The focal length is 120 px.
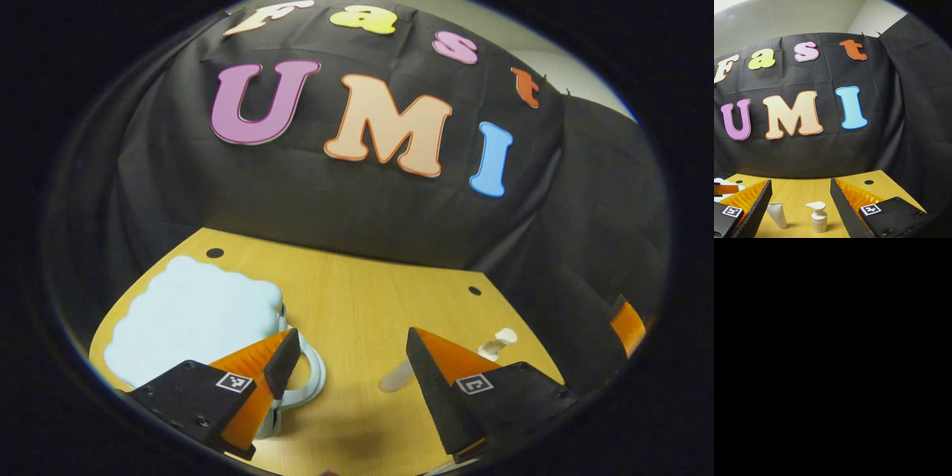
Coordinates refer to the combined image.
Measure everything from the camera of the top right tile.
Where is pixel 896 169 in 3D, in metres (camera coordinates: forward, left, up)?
(0.814, -0.563, -0.439)

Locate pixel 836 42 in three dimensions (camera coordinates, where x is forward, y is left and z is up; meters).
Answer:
(0.991, -0.103, 0.883)

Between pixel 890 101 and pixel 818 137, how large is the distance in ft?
2.10

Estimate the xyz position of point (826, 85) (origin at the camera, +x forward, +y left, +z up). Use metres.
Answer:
(0.861, 0.039, 0.283)

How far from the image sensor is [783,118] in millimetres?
741

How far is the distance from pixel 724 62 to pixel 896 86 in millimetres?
1715

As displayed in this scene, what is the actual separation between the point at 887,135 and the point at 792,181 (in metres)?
0.78

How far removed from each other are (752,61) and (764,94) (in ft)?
1.72

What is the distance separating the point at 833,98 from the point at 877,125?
38.7 cm

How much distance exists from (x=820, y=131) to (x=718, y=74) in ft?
3.86

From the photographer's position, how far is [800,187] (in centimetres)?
61.2

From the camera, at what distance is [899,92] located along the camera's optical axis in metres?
0.87

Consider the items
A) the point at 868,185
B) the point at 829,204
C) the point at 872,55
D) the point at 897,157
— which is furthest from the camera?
the point at 872,55

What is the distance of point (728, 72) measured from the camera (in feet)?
2.36

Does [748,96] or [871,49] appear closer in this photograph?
[748,96]

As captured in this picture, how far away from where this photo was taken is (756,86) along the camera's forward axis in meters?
0.75

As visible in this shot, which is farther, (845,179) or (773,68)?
(773,68)

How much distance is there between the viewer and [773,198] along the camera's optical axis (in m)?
0.46

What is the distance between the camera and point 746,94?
27.89 inches

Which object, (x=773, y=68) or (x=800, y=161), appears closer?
(x=800, y=161)

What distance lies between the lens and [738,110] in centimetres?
65.8

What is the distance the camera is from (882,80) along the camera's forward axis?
0.89m

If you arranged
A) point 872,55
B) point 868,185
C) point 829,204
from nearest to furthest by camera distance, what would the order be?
1. point 829,204
2. point 868,185
3. point 872,55
